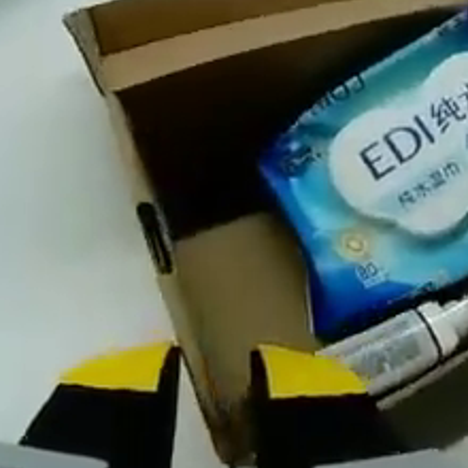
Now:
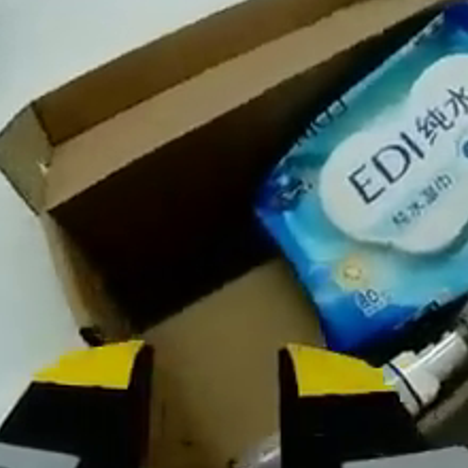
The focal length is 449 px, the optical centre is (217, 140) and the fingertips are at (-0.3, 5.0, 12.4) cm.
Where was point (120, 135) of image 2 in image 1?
[171, 50]
